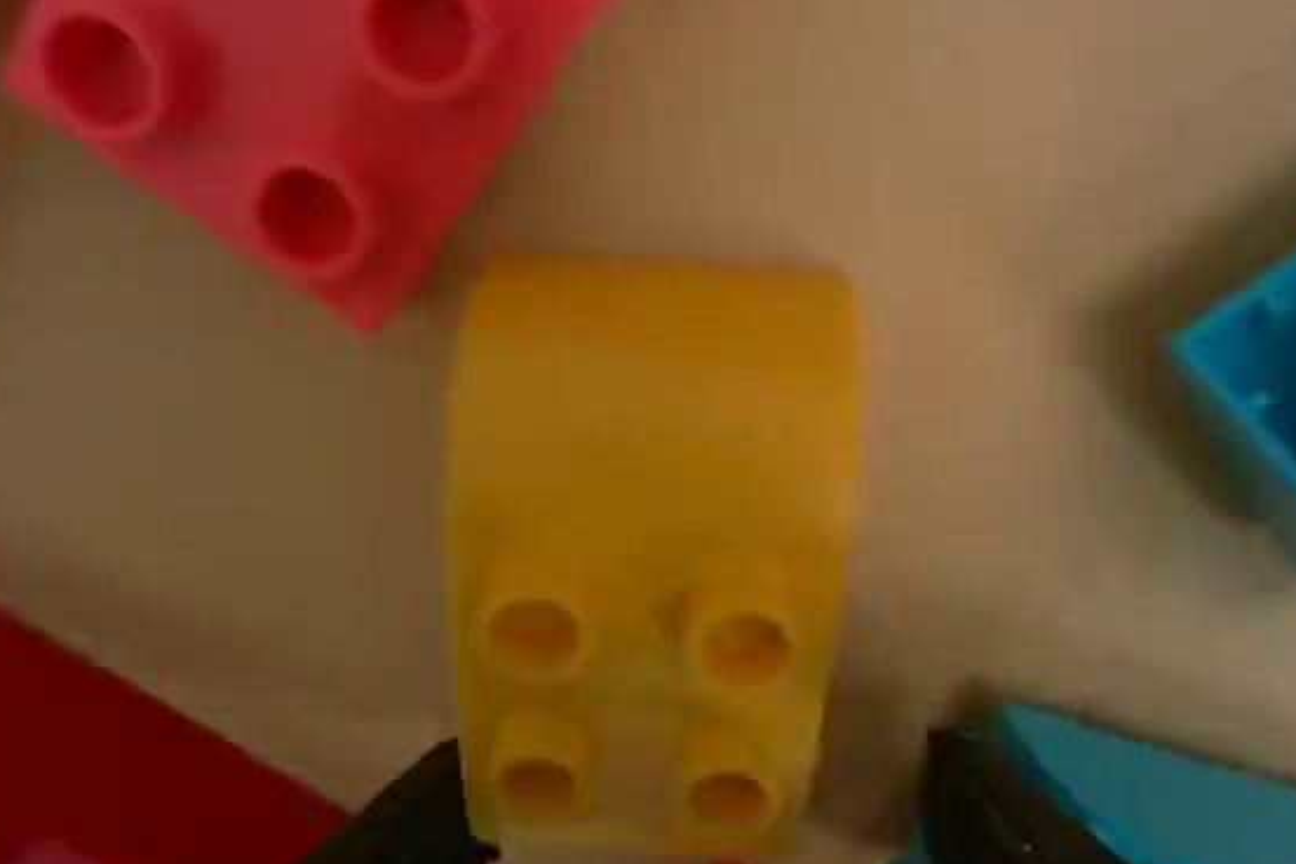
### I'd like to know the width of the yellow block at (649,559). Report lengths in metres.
It's about 0.032 m across.

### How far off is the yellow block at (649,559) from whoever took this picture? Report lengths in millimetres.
It's 72 mm away.

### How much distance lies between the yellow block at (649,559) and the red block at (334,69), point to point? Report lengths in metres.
Roughly 0.044 m.

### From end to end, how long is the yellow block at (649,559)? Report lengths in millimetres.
Maybe 54 mm.

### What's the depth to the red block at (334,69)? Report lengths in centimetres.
6.8 cm from the camera.

